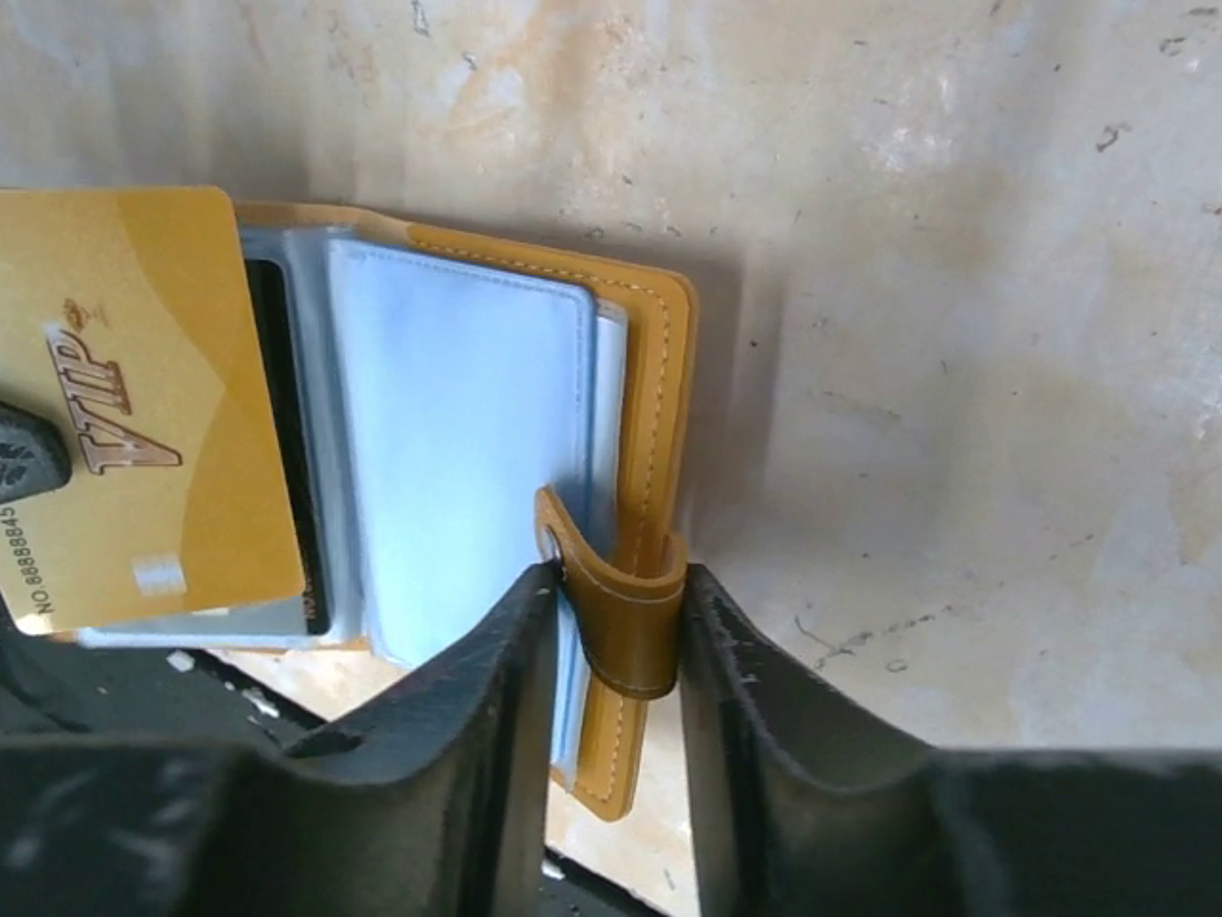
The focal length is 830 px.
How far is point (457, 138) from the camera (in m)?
0.144
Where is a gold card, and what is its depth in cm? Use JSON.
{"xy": [60, 295], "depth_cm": 13.7}
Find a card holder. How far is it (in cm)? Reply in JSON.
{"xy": [650, 291], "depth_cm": 12.9}
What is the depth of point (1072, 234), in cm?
11.1
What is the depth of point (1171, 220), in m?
0.105
